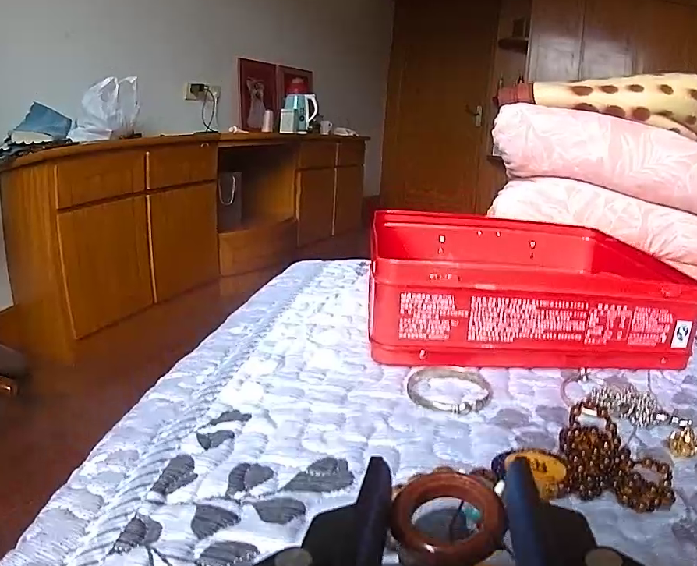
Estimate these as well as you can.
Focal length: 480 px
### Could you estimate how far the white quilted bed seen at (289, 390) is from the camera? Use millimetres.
271 millimetres

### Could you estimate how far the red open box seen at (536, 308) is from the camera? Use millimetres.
286 millimetres

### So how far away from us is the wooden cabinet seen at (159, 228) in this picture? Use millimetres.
1672 millimetres

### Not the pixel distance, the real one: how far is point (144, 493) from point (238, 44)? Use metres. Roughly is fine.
2.77 metres

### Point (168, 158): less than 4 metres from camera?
yes

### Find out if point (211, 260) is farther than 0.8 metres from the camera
yes

